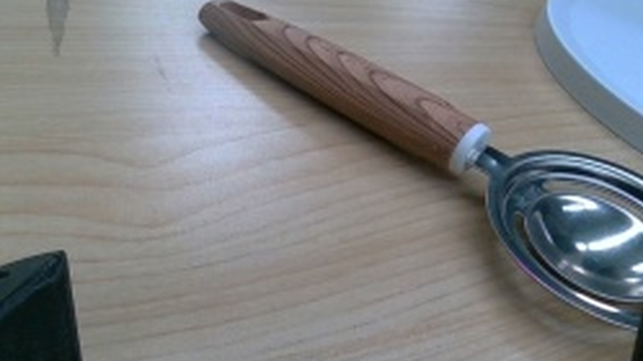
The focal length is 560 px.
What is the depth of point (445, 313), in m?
0.15
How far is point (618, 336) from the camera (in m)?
0.15
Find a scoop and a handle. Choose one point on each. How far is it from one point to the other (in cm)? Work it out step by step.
Scoop: pixel (587, 217), depth: about 16.7 cm
Handle: pixel (393, 109), depth: about 18.0 cm
Difference in the image plane: about 6.6 cm
Depth difference = 18.0 - 16.7 = 1.3 cm
Distance = sqrt(difference in the image plane^2 + depth difference^2) = sqrt(6.6^2 + 1.3^2) = 6.7 cm
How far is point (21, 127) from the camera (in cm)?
17.0
